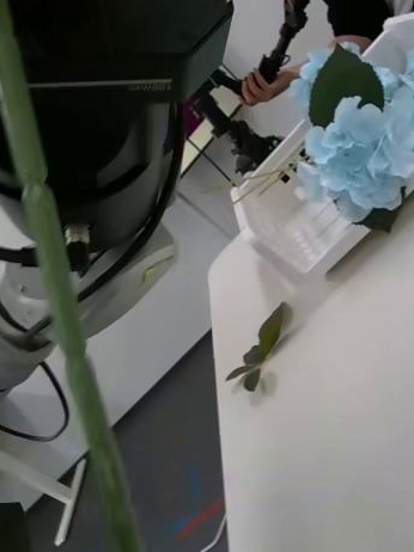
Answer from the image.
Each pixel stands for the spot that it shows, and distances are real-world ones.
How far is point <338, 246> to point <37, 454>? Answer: Roughly 311.4 centimetres.
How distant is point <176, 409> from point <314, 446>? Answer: Roughly 221.3 centimetres.
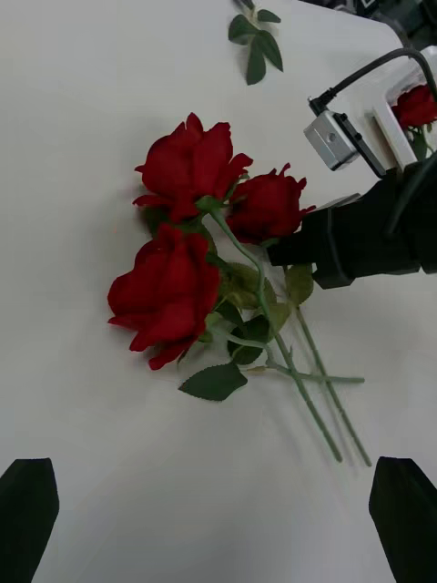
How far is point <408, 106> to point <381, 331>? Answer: Roughly 44.3 centimetres.
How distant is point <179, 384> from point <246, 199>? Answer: Roughly 16.1 centimetres.
